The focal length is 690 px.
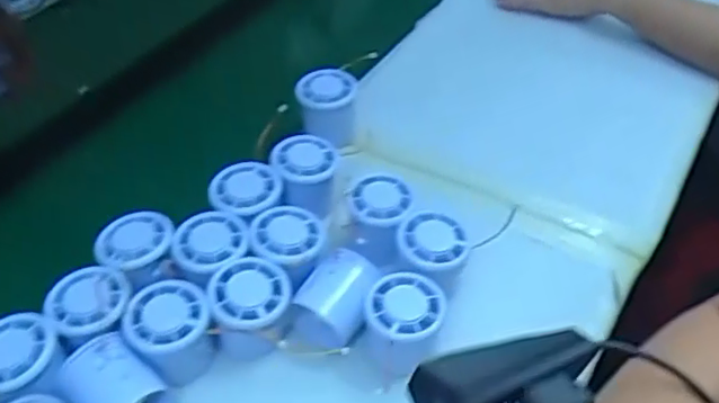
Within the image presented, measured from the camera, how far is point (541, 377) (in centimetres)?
24.1

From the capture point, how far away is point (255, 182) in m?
0.55

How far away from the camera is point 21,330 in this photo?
1.492 ft

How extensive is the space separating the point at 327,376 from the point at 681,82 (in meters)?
0.53

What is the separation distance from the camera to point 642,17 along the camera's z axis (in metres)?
0.82

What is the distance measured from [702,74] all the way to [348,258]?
0.51 meters

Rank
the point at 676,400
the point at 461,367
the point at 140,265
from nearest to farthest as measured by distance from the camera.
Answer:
1. the point at 461,367
2. the point at 676,400
3. the point at 140,265

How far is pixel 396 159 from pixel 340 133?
0.243 ft

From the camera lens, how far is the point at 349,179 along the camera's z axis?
0.57 m

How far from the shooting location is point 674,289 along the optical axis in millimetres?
975

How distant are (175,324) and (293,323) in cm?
9.3

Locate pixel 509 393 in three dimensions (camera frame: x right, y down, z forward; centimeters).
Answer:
(5.1, 6.5, 23.3)

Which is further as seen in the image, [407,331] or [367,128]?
[367,128]

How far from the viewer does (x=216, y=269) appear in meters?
0.49

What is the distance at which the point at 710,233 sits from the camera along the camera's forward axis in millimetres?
954

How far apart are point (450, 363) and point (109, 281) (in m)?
0.32

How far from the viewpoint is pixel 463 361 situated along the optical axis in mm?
245

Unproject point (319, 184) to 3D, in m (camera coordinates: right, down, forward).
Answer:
(-0.032, -0.014, 0.557)

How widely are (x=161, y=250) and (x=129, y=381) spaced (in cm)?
10.2

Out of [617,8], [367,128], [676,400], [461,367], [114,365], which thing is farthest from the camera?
[617,8]

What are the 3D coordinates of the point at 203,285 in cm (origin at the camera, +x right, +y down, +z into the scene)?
(-11.2, 6.0, 49.2)

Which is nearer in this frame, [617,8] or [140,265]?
[140,265]
